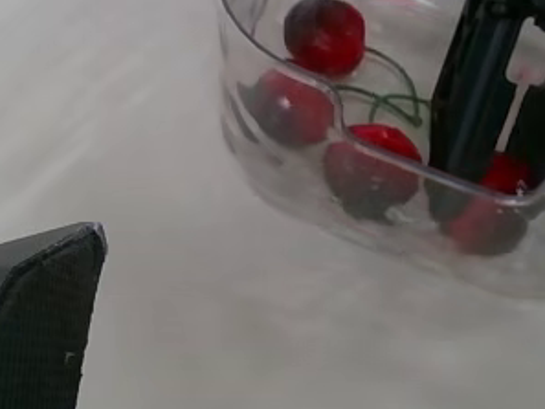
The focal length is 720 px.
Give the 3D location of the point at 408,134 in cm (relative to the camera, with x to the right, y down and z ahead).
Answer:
(4.8, -2.5, 25.7)

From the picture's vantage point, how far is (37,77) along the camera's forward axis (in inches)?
10.37

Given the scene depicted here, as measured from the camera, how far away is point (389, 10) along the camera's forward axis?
11.56 inches

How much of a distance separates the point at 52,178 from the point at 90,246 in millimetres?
156

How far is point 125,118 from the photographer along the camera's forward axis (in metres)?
0.256

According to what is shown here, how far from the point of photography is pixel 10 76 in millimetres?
263

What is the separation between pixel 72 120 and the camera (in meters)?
0.254

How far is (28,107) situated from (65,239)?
0.601ft

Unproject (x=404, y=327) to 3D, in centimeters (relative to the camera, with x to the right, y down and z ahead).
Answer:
(4.0, 3.7, 22.1)

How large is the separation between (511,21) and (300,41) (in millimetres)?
80

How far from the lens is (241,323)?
21.8 centimetres

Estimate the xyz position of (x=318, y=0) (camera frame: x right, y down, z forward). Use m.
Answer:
(0.017, -0.074, 0.261)

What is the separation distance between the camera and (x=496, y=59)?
199 millimetres

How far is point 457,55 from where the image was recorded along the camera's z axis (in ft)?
0.706

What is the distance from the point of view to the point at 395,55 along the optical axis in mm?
281

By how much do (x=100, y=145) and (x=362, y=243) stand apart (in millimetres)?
95
